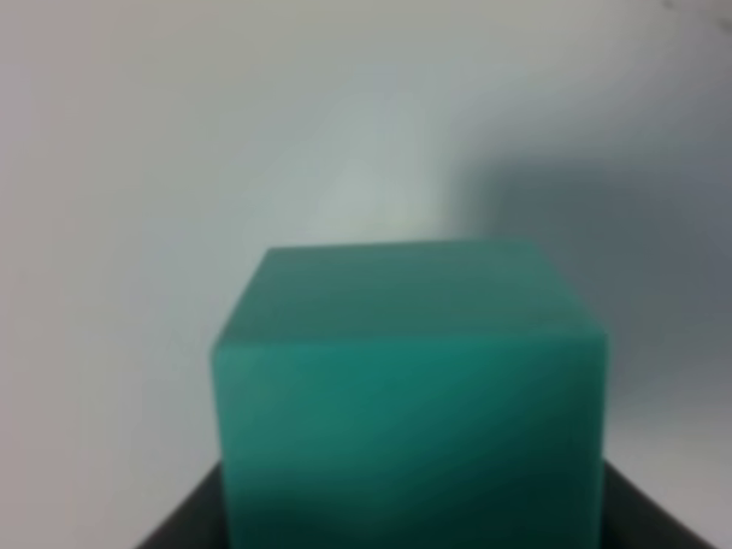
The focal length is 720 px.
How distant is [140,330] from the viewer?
0.748ft

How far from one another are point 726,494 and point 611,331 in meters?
0.05

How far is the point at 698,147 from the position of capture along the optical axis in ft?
0.61

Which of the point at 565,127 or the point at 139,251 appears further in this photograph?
the point at 139,251

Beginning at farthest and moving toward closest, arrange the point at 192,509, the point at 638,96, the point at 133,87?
the point at 133,87 → the point at 638,96 → the point at 192,509

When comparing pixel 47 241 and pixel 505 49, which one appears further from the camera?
pixel 47 241

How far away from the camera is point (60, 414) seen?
239mm

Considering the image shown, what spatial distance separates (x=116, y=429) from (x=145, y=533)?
160mm

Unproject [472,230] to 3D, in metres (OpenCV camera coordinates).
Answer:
(0.030, -0.012, 0.201)

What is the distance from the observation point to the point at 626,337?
0.643ft

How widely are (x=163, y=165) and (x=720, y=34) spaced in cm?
15.4

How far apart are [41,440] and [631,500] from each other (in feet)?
0.68

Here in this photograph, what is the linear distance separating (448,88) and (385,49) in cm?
2.0

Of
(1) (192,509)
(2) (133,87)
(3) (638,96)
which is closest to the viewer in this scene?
(1) (192,509)

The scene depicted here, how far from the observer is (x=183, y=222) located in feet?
0.72

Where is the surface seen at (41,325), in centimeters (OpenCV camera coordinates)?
(-10.4, 1.6, 23.5)

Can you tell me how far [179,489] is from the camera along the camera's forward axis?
3.79 inches

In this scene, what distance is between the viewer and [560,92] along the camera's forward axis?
190 mm

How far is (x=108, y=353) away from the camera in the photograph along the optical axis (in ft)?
0.76

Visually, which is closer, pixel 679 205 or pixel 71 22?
pixel 679 205

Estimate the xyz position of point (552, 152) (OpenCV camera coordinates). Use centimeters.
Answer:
(4.9, -3.2, 19.3)

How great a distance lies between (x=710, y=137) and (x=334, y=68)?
0.10 m

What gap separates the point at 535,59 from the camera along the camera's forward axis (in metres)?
0.19
